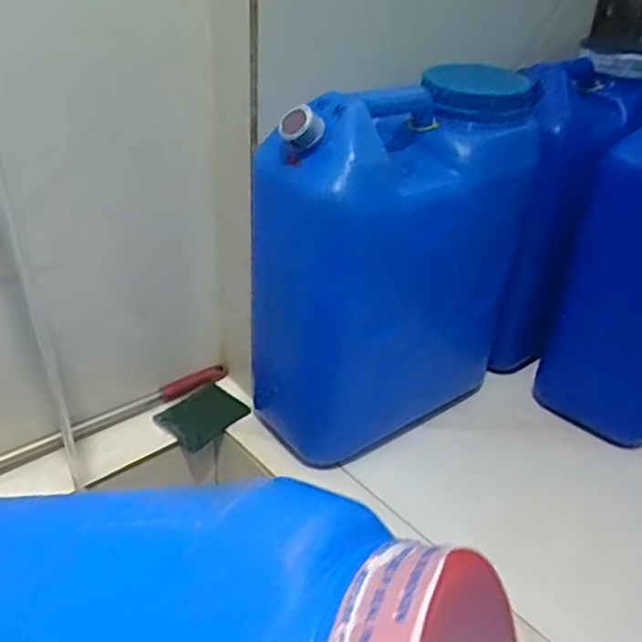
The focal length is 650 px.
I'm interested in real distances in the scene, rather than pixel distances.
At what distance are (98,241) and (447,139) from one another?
16.75 inches

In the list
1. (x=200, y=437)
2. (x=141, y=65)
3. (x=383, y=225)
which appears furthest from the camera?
(x=200, y=437)

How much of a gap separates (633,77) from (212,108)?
558 millimetres

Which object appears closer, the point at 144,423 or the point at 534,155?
the point at 534,155

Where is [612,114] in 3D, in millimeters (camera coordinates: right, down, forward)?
(383, -271, 852)

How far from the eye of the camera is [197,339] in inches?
34.22

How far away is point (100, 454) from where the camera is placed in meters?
0.80

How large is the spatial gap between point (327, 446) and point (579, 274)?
57.5 centimetres

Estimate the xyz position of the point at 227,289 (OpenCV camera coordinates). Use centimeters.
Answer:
(-12.7, -4.3, 88.5)

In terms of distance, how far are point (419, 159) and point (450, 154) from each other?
0.03m

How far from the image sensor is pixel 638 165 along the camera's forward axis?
78.0cm

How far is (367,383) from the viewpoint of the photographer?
0.70m

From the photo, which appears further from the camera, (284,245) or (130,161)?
(130,161)

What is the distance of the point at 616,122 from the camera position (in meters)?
0.84

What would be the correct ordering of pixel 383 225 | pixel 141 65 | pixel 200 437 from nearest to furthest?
pixel 383 225 < pixel 141 65 < pixel 200 437

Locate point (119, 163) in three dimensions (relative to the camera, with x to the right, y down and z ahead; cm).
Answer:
(-23.3, -18.2, 75.3)

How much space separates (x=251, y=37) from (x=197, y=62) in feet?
0.29

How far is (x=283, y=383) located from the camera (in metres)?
0.76

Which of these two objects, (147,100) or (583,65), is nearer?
(147,100)

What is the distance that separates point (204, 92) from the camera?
0.72 meters

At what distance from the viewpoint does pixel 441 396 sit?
2.628 ft

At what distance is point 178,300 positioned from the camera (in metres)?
0.83

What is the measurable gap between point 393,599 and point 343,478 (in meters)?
0.58
